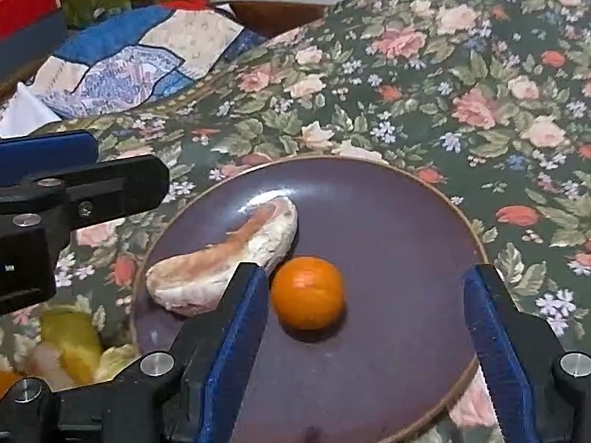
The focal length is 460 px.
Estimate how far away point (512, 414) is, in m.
0.07
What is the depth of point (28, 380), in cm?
6.3
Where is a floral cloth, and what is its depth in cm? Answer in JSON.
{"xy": [590, 158], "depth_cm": 37.2}
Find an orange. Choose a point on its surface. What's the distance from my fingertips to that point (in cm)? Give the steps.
Where the fingertips would meet: pixel (366, 291), depth ~ 12.9 cm
Orange: pixel (308, 287), depth ~ 22.2 cm
Ahead = object depth - fingertip depth = 22.2 - 12.9 = 9.3 cm
Right of the fingertips ~ -2.8 cm
Down from the fingertips ~ 2.4 cm
Total distance = sqrt(ahead**2 + right**2 + down**2) = sqrt(9.3**2 + (-2.8)**2 + 2.4**2) = 10.0 cm
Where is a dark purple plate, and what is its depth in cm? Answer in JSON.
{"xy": [345, 394], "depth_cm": 20.1}
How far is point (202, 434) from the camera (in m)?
0.06
